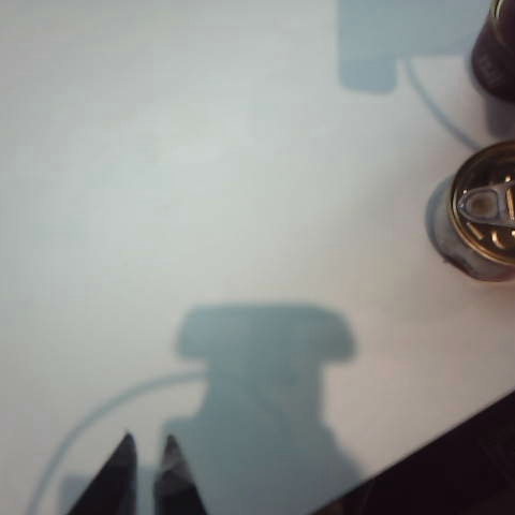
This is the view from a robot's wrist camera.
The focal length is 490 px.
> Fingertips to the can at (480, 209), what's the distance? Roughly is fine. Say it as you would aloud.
One hundred seventy-four millimetres
